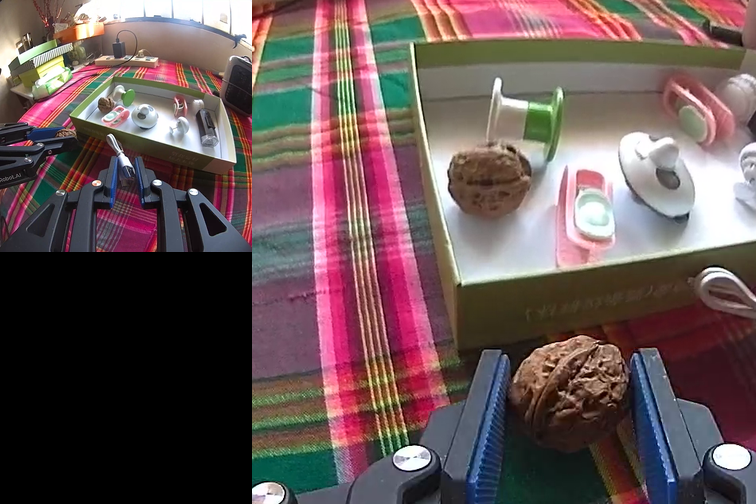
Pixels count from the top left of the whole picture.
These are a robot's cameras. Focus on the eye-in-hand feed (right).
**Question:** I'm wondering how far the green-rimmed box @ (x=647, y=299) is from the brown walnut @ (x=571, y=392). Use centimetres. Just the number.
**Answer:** 6.7

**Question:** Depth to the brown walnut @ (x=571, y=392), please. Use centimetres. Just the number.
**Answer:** 10.4

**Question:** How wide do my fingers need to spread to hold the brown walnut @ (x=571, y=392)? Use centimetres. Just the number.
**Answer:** 2.8

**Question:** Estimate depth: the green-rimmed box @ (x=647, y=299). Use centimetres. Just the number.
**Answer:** 16.5

